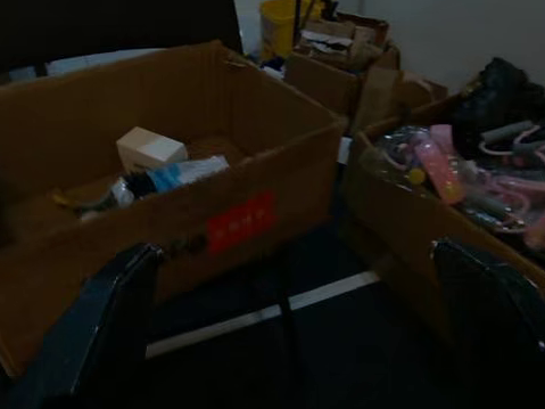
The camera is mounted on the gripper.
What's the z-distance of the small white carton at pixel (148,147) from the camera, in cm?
65.5 centimeters
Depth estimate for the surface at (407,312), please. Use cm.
96.5 centimeters
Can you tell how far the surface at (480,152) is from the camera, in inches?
35.5 inches
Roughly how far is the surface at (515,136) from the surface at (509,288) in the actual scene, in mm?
922 millimeters
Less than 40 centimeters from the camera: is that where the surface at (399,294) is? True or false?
false
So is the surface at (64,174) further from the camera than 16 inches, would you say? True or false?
true
